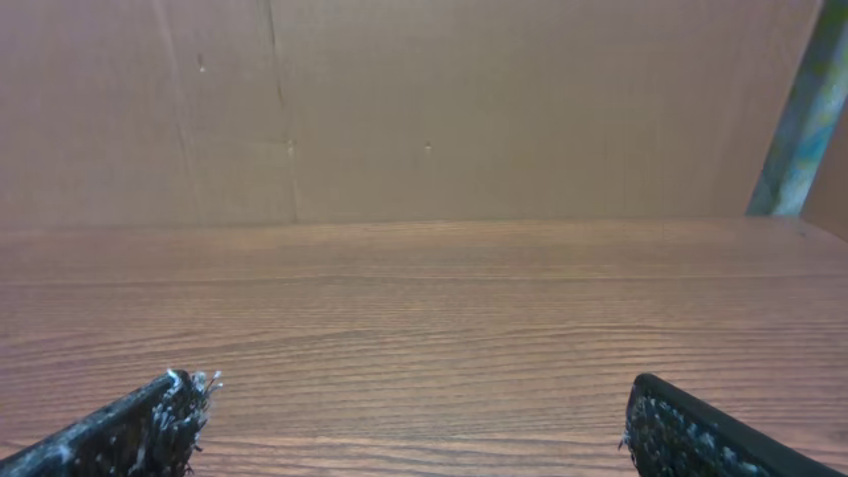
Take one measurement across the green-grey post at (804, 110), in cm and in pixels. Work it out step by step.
Real size ≈ 7.0 cm
Endpoints: (786, 103), (837, 122)
Apparent size = √((837 − 786)² + (122 − 103)²) = 54 px
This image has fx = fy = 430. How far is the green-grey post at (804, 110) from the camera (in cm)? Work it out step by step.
Distance from the camera = focal length × real size ÷ apparent size = 430 × 7.0 ÷ 54 = 55.7 cm
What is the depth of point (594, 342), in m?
0.384
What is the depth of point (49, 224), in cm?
65.4
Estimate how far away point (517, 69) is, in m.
0.549
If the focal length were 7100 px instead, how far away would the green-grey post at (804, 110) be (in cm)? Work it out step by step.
Distance from the camera = focal length × real size ÷ apparent size = 7100 × 7.0 ÷ 54 = 920.4 cm
